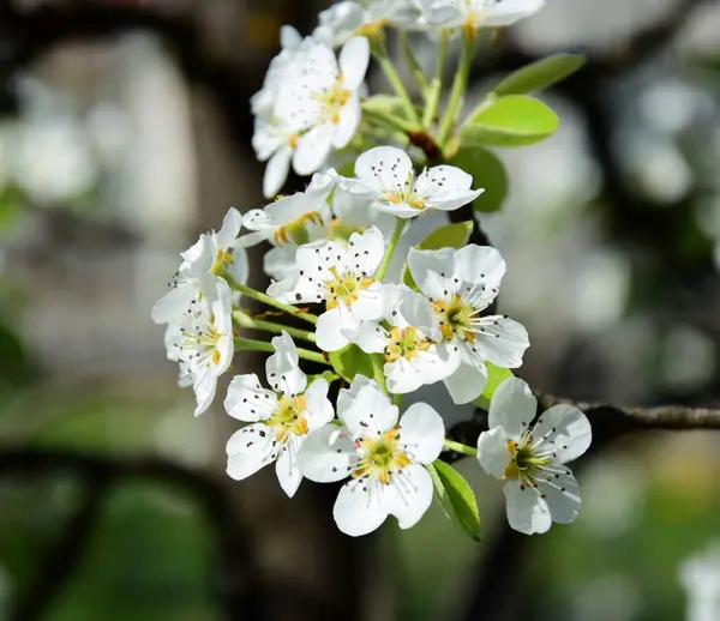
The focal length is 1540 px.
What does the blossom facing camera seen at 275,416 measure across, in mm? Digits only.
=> 28
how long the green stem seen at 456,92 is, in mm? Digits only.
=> 25
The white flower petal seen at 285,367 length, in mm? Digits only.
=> 13
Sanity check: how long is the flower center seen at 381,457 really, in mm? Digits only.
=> 13
